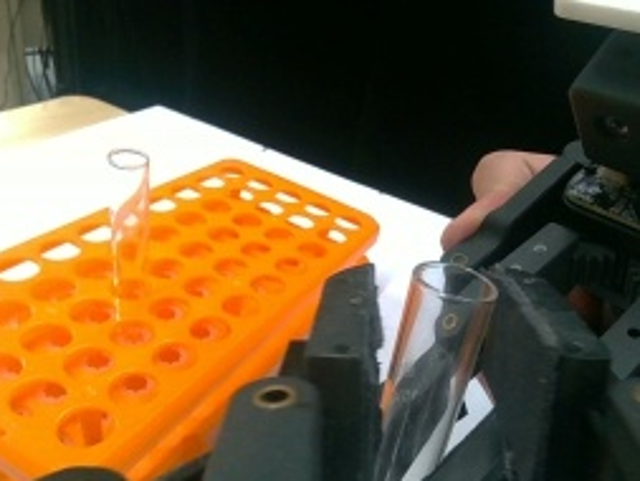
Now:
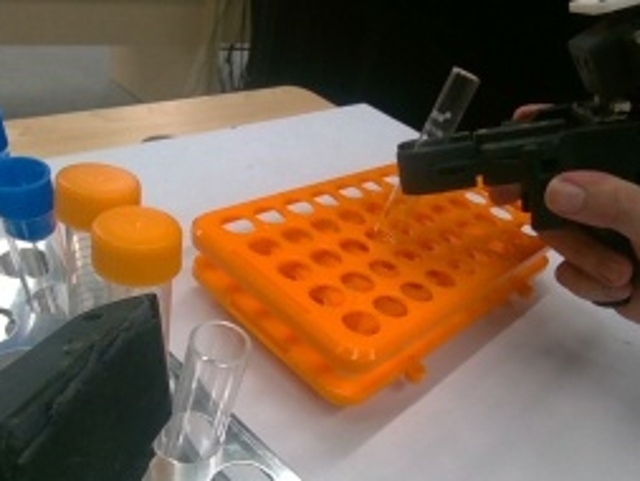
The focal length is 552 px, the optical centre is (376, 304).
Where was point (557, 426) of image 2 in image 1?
hidden
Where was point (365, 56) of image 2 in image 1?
[187, 45]
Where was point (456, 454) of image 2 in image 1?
out of view
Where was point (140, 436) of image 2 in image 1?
on the gripper
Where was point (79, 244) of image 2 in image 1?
out of view
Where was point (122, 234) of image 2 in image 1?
out of view
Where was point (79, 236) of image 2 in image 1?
out of view
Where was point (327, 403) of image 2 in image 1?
out of view
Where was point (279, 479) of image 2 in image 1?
out of view
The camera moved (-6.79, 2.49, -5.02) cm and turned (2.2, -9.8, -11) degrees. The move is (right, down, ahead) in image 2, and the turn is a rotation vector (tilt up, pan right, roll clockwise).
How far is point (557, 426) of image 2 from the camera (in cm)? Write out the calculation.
In image 1: hidden, so can't triangulate
Depth by eye ≈ 30.8 cm
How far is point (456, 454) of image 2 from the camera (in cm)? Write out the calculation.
In image 1: out of view, so can't triangulate
Depth by eye ≈ 27.2 cm
